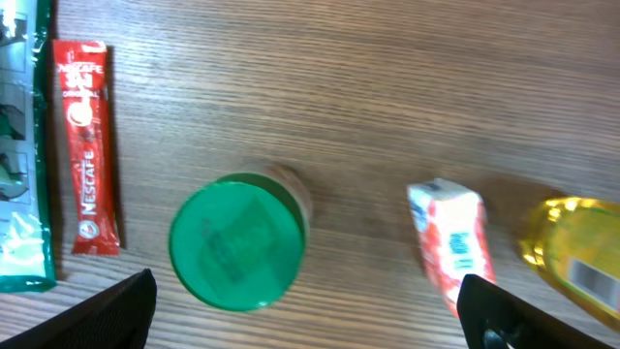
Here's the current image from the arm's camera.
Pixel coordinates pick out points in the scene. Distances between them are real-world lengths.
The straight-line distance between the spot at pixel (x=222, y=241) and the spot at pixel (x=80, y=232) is 15.2 cm.
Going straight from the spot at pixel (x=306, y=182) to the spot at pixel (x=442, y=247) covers 9.8 cm.
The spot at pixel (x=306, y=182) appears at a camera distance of 22.6 cm.
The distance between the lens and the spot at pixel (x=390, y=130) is 21.7 cm.
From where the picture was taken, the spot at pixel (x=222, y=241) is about 14.5 cm away.
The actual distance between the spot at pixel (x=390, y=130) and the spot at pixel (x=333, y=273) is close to 11.3 cm.
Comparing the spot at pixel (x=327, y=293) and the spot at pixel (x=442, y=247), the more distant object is the spot at pixel (x=327, y=293).
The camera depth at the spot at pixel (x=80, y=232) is 22.8 cm.
